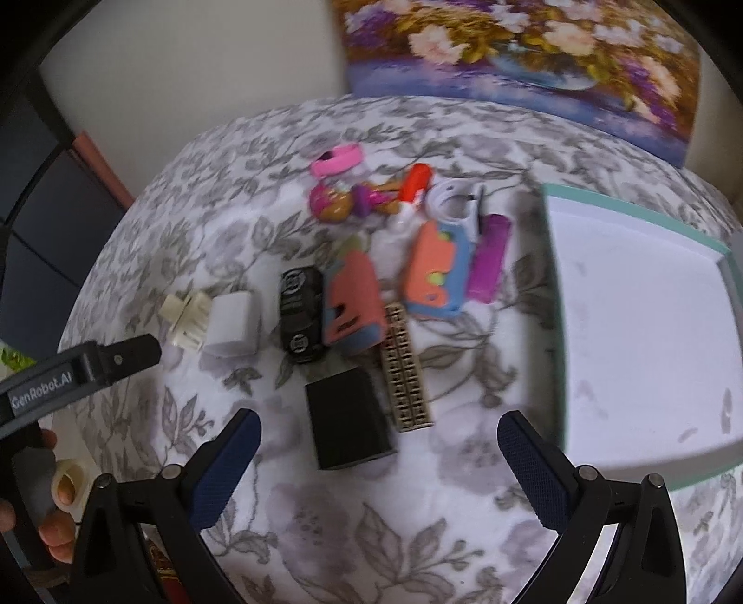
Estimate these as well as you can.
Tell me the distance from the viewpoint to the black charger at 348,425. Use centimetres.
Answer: 14.2 centimetres.
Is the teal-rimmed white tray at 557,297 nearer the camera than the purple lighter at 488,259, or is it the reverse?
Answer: The teal-rimmed white tray.
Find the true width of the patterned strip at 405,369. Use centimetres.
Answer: 2.2 centimetres.
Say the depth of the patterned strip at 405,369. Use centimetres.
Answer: 16.3 centimetres.
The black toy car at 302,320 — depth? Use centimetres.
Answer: 18.2 centimetres.
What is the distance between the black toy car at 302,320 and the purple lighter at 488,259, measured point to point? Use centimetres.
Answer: 13.4 centimetres.
